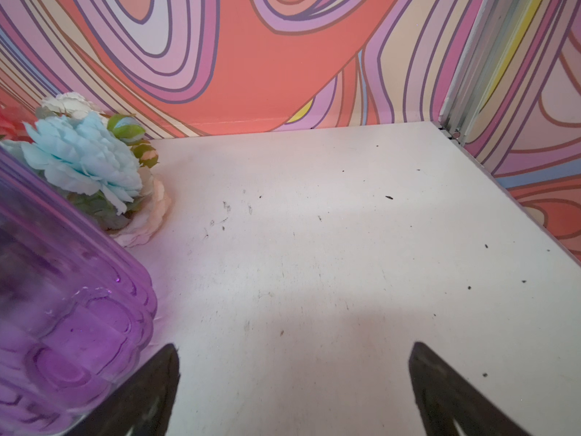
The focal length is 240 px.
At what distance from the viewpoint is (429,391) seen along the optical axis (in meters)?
0.081

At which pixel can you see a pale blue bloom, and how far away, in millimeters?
(83, 158), 166 millimeters

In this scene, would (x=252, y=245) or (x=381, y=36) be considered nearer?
(x=252, y=245)

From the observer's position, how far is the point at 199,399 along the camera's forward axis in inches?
5.80

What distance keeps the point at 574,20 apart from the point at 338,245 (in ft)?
1.073

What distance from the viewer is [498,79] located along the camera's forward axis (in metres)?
0.341

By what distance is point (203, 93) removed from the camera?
372 mm

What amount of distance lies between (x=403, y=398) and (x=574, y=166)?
0.984 feet

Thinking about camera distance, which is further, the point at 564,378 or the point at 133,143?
the point at 133,143

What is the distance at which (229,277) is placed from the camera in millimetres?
204

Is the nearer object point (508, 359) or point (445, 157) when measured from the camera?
point (508, 359)

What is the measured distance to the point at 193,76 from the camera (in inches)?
14.04

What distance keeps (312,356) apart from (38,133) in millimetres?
231

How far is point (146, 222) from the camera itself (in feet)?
0.721

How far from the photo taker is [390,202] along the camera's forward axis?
0.260m

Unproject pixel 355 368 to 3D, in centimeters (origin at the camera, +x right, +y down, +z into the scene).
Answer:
(4.2, 9.0, 15.6)

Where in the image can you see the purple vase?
[31, 282]

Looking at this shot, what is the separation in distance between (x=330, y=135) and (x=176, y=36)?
0.243m

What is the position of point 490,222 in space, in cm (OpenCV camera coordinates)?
(19.3, 0.4, 23.6)
